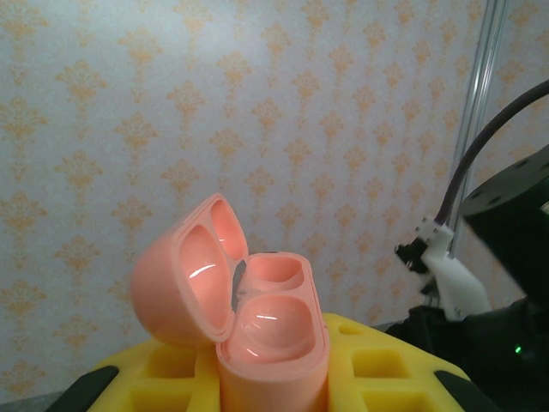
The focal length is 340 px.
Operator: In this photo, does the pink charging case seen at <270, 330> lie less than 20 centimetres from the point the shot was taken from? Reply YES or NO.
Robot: YES
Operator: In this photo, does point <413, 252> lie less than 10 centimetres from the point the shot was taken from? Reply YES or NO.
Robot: NO
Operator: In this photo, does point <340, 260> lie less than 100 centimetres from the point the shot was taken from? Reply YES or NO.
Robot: YES
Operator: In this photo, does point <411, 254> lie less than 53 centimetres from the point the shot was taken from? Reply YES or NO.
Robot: YES
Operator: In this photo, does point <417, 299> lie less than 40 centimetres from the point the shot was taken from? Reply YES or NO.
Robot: NO
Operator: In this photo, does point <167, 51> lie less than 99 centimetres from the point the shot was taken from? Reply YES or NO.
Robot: YES
